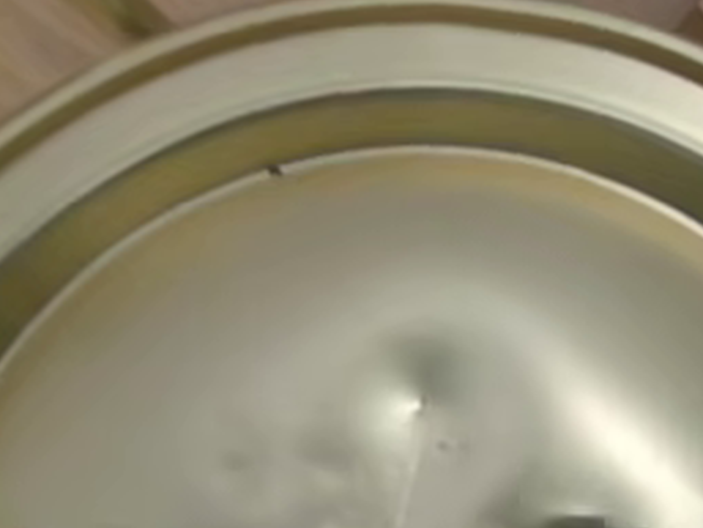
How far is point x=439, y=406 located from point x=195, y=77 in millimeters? Approx. 48 millimetres
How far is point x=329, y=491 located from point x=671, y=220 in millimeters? Approx. 54 millimetres
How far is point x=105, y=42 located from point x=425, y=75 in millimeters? Approx. 99 millimetres
